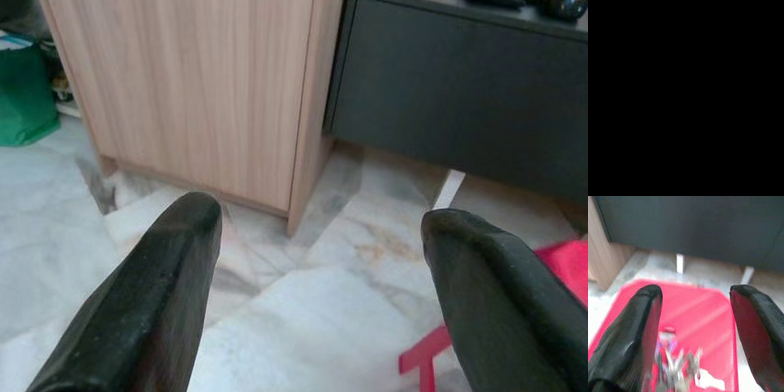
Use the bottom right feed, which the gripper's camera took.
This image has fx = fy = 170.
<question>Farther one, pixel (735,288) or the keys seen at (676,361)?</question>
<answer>the keys seen at (676,361)</answer>
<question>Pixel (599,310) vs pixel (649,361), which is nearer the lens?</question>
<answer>pixel (649,361)</answer>
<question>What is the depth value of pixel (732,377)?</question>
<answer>~26.8 centimeters</answer>
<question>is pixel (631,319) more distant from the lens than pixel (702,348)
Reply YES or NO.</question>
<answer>NO</answer>
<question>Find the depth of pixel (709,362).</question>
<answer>~28.1 centimeters</answer>
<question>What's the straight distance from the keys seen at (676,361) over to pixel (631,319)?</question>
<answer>~24.1 centimeters</answer>
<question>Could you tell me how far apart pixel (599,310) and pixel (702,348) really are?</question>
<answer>~74.6 centimeters</answer>
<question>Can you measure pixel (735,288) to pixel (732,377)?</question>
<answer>~22.9 centimeters</answer>
